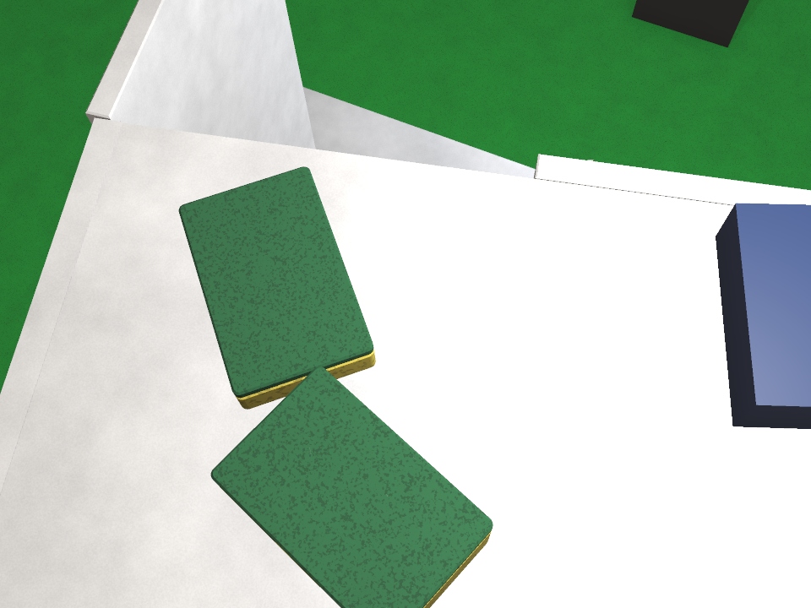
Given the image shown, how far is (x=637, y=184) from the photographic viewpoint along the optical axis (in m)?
0.478

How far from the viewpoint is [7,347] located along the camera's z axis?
1960 mm

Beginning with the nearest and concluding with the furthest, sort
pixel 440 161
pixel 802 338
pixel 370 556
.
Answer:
pixel 370 556 → pixel 802 338 → pixel 440 161

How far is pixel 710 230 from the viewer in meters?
0.468

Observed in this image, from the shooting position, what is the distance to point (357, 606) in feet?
1.211

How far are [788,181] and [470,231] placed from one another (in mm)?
1785

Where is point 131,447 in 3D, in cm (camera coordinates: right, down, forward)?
(-12.2, 6.4, 43.3)

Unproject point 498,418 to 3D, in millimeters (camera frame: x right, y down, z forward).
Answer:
(42, 51, 435)

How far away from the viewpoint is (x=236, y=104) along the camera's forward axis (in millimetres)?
679

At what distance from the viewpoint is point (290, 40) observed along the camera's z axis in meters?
0.765

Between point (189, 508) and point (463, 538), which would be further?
point (189, 508)

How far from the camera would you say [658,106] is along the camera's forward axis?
2.140 metres

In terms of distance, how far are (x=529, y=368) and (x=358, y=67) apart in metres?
1.851

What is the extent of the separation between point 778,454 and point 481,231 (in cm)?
16.8

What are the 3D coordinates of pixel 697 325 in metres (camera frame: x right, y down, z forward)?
(0.135, 0.010, 0.449)

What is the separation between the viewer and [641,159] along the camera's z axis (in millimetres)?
2090

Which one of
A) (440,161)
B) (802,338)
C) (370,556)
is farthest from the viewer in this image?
(440,161)

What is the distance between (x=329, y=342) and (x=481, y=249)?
0.303ft

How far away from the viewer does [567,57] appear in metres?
2.196

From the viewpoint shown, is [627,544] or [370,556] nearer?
[370,556]

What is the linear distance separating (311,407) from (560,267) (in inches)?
5.58

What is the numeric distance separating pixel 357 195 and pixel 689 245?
0.162 metres
